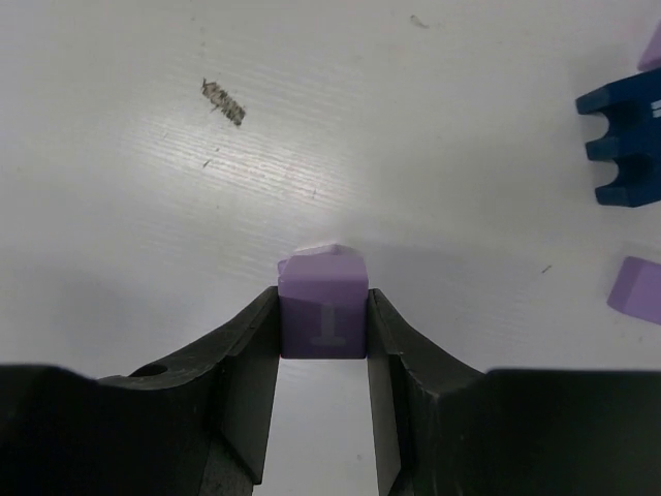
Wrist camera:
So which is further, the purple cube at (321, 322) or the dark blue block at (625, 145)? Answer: dark blue block
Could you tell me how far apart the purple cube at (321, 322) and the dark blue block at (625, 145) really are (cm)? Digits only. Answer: 16.4
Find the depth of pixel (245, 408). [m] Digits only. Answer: 0.092
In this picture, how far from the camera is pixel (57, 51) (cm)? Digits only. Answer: 23.3
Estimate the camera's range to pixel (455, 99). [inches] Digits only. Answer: 8.6
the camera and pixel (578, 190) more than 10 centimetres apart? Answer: yes
